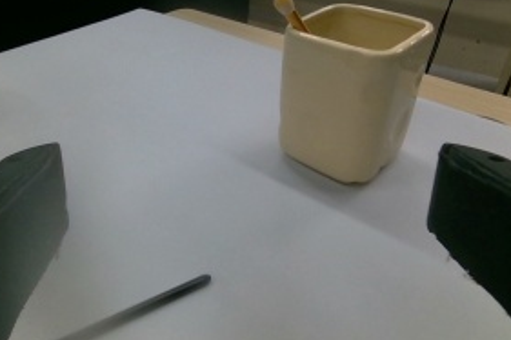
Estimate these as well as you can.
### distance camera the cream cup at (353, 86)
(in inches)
About 9.8 in

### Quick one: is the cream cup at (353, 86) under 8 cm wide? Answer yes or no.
No

